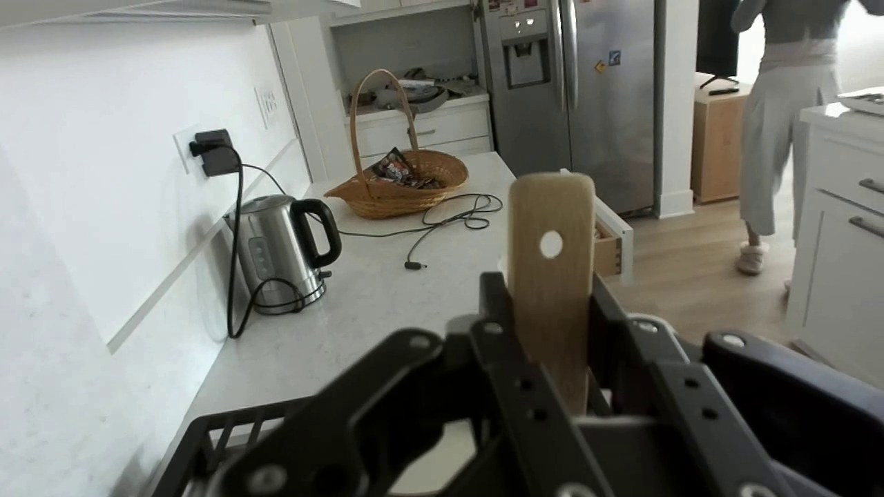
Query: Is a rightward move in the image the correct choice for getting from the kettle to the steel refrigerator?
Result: Yes.
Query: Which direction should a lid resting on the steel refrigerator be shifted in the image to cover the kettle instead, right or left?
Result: Left.
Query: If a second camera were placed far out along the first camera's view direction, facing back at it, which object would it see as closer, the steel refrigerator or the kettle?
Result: The steel refrigerator.
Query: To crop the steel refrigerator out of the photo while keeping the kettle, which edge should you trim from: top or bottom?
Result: Top.
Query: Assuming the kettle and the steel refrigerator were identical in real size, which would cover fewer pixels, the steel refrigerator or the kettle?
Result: The steel refrigerator.
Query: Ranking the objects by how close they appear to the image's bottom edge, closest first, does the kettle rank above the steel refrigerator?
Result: Yes.
